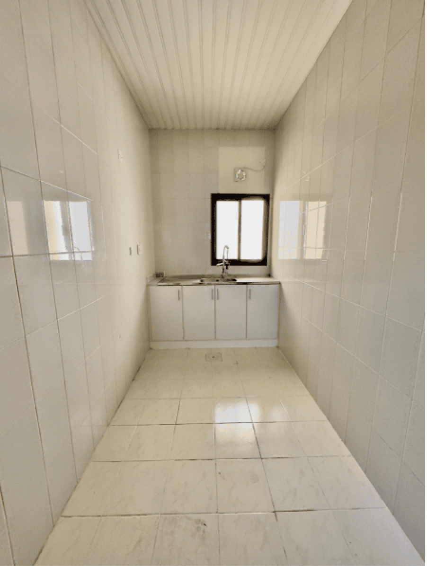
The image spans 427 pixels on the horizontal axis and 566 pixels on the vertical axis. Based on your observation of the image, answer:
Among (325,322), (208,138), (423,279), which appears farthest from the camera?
(208,138)

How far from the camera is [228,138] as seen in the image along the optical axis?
3156 millimetres

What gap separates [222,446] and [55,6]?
8.55 ft

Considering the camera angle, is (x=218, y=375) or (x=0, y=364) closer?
(x=0, y=364)

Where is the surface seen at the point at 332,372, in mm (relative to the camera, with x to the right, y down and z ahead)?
(861, 645, 1724)

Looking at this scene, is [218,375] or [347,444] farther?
[218,375]

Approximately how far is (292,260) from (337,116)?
1.28 metres

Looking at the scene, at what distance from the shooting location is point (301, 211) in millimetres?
2297

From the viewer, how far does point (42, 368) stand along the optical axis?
41.5 inches

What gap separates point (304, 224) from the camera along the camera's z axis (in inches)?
87.7

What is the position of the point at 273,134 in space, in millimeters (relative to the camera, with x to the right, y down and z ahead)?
(798, -1962, 3150)

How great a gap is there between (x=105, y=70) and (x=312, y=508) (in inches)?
120

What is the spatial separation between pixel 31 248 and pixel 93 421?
1.16 meters

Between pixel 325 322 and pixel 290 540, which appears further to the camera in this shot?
pixel 325 322

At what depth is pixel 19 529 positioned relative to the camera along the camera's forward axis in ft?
2.99

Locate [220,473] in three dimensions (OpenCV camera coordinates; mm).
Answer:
(42, 1097, 1375)

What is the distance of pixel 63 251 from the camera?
1233mm

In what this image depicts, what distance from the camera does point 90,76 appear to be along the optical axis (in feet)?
5.02

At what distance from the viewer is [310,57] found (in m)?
1.89

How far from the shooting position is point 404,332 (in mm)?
1090

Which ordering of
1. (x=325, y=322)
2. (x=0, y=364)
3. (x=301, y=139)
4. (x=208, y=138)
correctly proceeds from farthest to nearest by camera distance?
(x=208, y=138), (x=301, y=139), (x=325, y=322), (x=0, y=364)

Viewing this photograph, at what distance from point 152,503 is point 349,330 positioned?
1.47 meters

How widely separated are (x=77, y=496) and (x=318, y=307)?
195 cm
